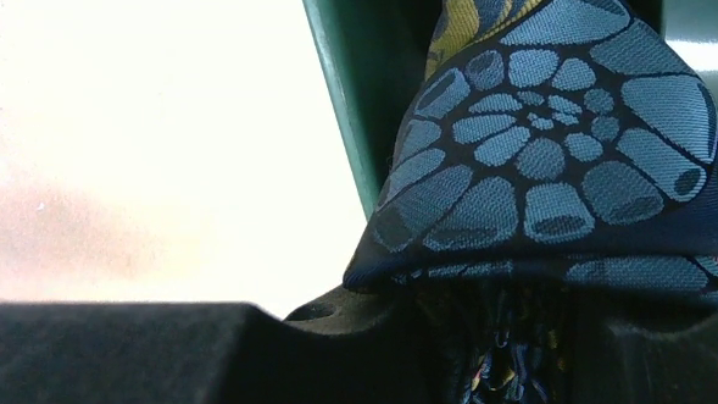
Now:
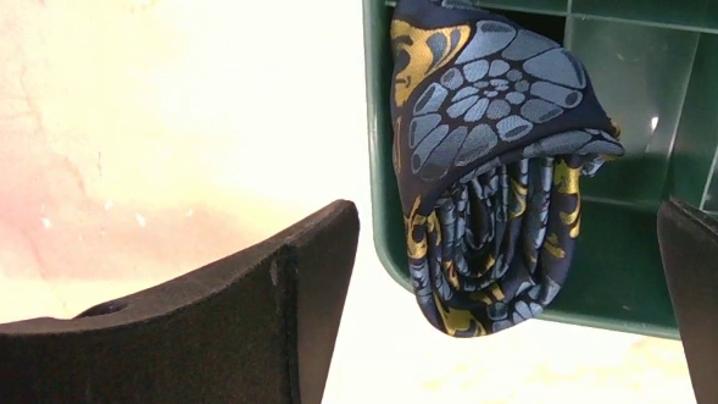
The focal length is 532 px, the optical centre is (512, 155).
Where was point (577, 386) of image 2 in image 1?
hidden
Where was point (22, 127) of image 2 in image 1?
out of view
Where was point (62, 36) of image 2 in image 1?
out of view
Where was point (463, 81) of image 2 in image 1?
moved
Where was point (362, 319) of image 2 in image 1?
hidden
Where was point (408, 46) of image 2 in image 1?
moved
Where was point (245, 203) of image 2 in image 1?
[112, 196]
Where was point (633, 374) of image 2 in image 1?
hidden
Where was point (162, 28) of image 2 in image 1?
out of view
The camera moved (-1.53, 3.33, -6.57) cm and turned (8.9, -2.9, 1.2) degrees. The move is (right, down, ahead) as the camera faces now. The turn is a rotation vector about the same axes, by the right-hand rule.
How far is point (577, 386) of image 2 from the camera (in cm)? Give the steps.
Same point in image 1: hidden, so can't triangulate
Depth ≈ 35.0 cm
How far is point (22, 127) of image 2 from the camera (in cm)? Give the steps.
Same point in image 1: out of view, so can't triangulate
Depth ≈ 31.0 cm
